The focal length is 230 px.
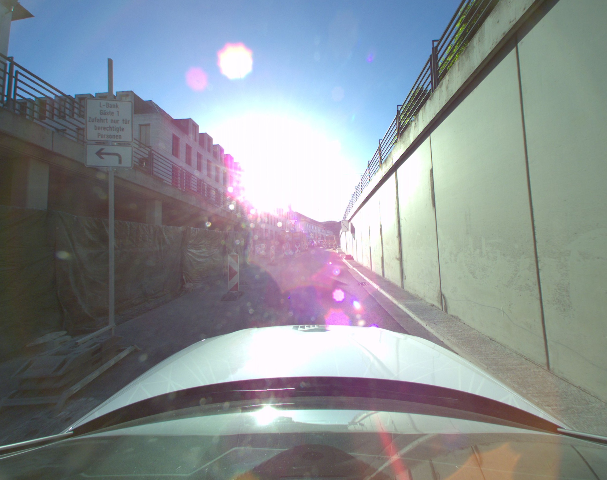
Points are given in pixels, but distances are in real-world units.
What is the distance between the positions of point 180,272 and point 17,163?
473 cm

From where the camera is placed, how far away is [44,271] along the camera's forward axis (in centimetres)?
334

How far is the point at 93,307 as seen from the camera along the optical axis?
13.5 feet

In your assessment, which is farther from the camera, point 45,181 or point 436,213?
point 45,181

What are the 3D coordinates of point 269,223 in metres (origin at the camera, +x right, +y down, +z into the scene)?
(-10.14, -3.97, 60.26)

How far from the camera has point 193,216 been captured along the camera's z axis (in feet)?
45.9

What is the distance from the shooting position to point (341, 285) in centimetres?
764

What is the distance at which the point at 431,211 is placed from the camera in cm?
474

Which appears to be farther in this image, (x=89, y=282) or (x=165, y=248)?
(x=165, y=248)

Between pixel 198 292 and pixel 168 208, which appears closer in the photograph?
pixel 198 292

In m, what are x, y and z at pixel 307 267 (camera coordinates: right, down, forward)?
(-0.03, 1.60, 12.71)

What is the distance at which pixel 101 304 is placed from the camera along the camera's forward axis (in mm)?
4253

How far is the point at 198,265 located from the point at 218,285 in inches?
39.5

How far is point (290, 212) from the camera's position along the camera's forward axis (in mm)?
79182

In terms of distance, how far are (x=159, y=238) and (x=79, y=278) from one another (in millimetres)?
1999

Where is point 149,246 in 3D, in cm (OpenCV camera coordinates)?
(-373, 19, 536)

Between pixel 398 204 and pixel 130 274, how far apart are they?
693 centimetres

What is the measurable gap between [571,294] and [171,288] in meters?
7.60

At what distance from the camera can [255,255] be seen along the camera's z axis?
73.1 feet

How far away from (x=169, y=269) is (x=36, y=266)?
303cm

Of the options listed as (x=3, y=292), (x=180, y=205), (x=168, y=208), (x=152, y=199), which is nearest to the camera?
(x=3, y=292)

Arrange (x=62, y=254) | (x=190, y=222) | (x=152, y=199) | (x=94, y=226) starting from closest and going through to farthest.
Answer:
(x=62, y=254)
(x=94, y=226)
(x=152, y=199)
(x=190, y=222)

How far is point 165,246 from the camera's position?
5971 millimetres
